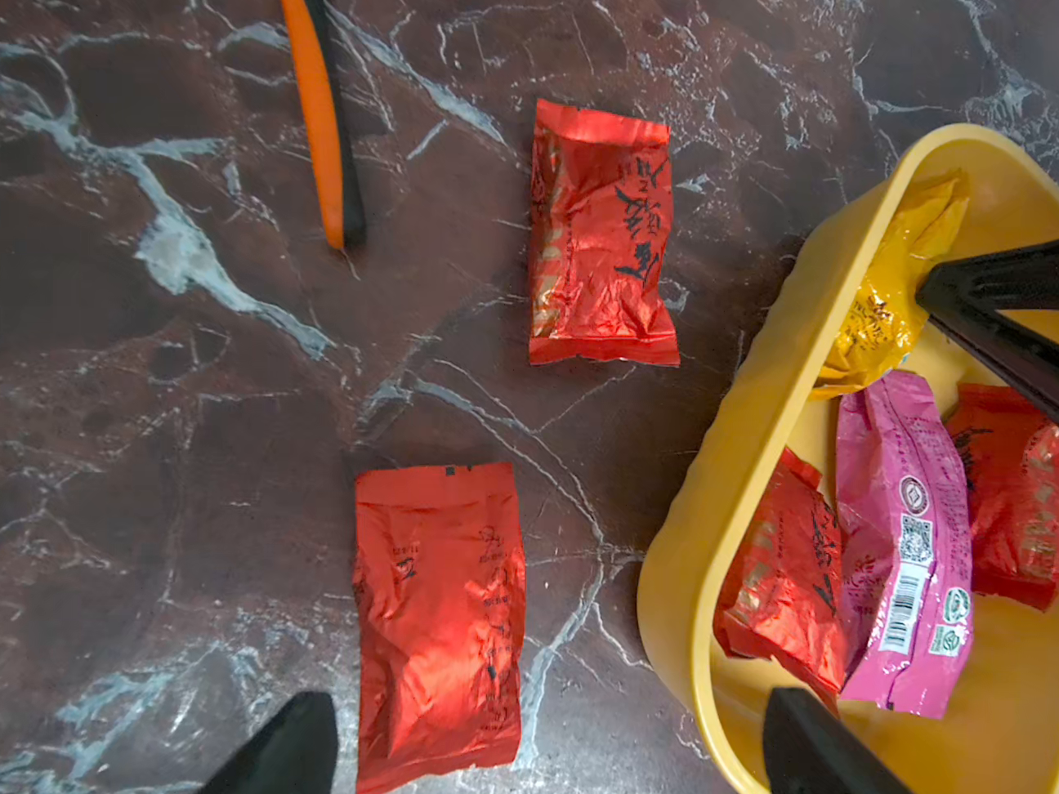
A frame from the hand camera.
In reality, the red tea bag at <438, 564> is 2.0 inches wide.
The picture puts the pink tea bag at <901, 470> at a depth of 8.7 inches.
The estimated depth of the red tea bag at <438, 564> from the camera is 7.1 inches.
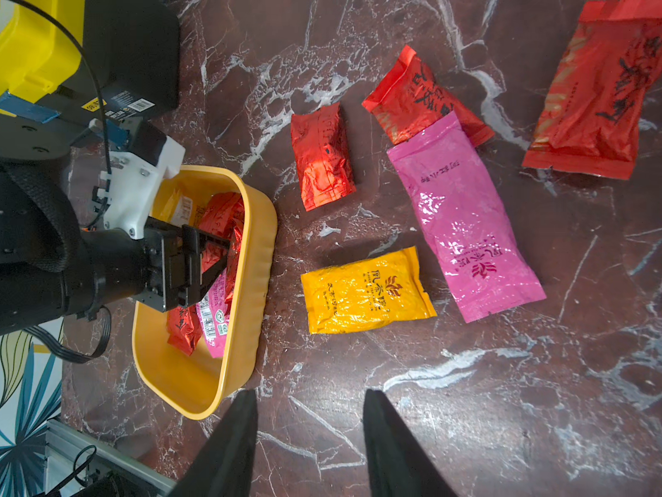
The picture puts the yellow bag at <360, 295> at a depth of 9.3 inches.
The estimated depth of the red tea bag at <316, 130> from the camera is 10.8 inches.
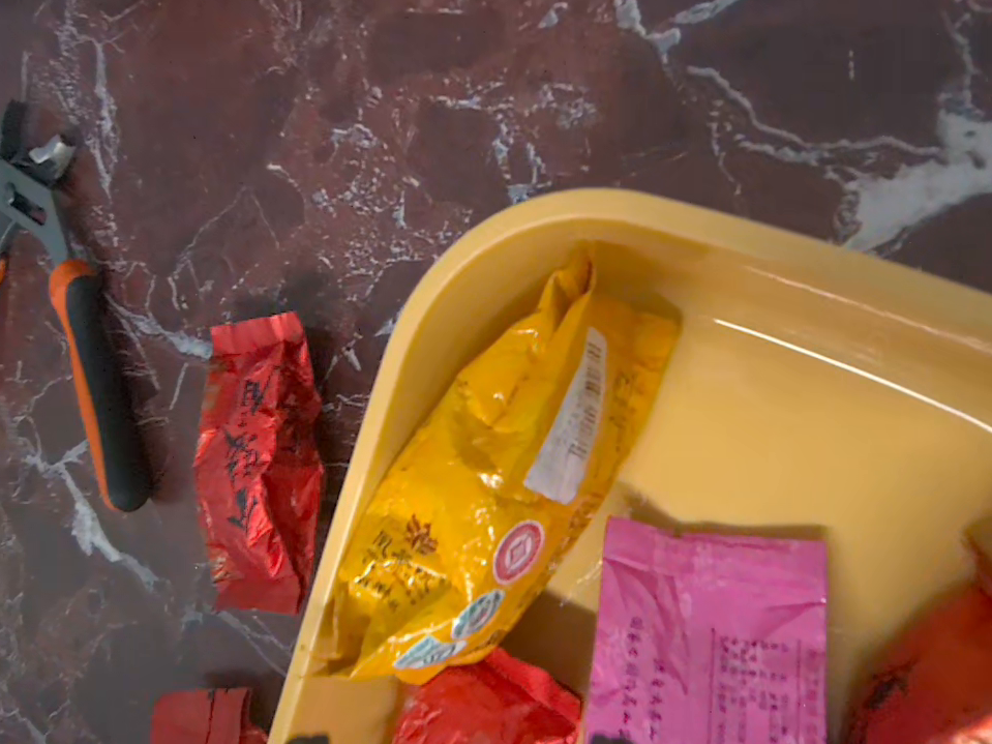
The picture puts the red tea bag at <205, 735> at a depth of 10.8 inches.
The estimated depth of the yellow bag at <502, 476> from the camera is 5.9 inches.
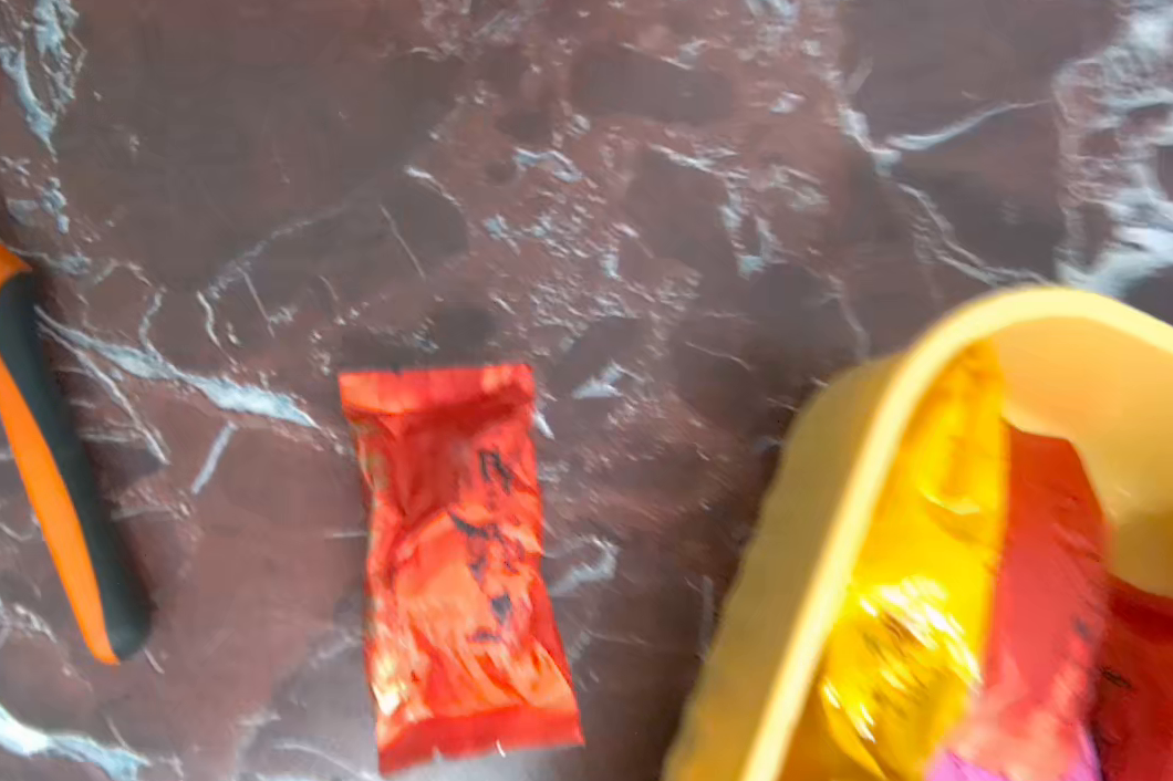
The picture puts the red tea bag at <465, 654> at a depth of 7.4 inches.
